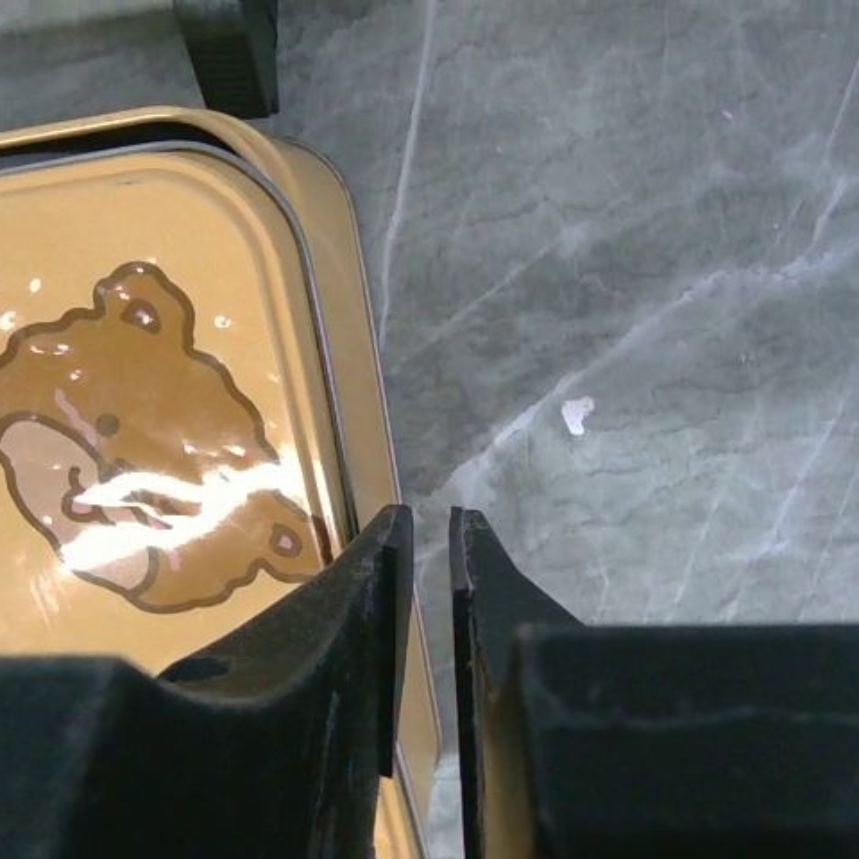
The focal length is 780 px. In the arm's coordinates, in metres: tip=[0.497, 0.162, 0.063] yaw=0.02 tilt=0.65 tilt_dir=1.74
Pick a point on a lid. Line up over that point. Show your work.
Lid: pixel (47, 394)
Where the gripper would land: (460, 456)
Offset right in the image ≈ -0.060 m
Offset up in the image ≈ 0.027 m
Image right, in the arm's axes = (cos(yaw), sin(yaw)) = (cos(0.02), sin(0.02)) = (1.000, 0.020)
Image up, in the arm's axes = (-sin(yaw), cos(yaw)) = (-0.020, 1.000)
Move = offset right × image right + offset up × image up = -0.060 × (1.000, 0.020) + 0.027 × (-0.020, 1.000) = (-0.061, 0.026) m
Goal = tip + move = (0.497, 0.162) + (-0.061, 0.026) = (0.436, 0.188) m
Distance to move = √((-0.061)² + 0.026²) = 0.066 m
Already lined up (within 0.02 m)? 0.066 ≥ 0.02, so no
